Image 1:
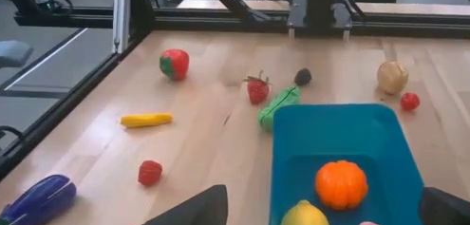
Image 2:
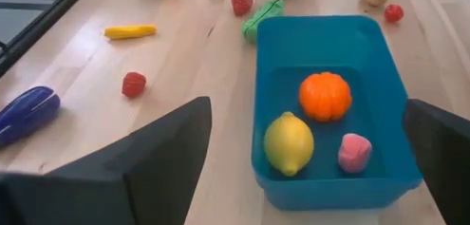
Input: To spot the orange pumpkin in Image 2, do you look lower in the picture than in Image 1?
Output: no
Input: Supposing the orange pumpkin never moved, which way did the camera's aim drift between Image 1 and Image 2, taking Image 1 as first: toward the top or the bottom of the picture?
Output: the bottom
